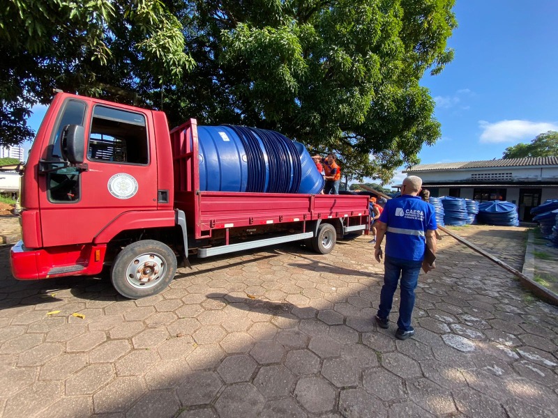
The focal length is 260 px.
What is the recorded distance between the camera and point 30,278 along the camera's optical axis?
258 cm

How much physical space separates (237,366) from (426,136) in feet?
33.0

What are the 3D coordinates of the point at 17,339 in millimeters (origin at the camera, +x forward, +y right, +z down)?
(2385, -2438, 1217)

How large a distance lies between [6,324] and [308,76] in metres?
6.64

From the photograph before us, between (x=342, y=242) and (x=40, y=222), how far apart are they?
6562 mm

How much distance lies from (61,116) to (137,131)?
75 cm

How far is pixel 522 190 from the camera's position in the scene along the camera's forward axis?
58.1 ft

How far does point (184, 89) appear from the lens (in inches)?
297

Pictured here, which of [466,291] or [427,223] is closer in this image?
[427,223]

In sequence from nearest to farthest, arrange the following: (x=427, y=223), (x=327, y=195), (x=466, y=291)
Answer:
(x=427, y=223) → (x=466, y=291) → (x=327, y=195)

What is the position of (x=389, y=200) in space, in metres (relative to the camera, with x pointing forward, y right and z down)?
(2.67, 1.15, -0.08)

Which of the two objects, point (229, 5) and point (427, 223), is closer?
point (427, 223)

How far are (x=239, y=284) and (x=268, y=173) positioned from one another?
6.30 feet

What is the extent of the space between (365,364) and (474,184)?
21.8 metres

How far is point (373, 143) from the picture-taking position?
8844 mm

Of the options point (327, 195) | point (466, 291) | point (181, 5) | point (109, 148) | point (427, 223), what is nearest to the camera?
point (427, 223)

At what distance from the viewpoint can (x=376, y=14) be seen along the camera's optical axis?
6.06m

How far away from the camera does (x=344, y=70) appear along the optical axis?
598cm

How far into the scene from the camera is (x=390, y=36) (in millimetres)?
6594

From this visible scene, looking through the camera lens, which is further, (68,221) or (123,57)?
(123,57)

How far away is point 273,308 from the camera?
310cm

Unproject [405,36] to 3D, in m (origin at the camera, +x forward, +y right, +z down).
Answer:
(8.44, 4.17, -5.68)

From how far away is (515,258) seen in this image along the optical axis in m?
6.45
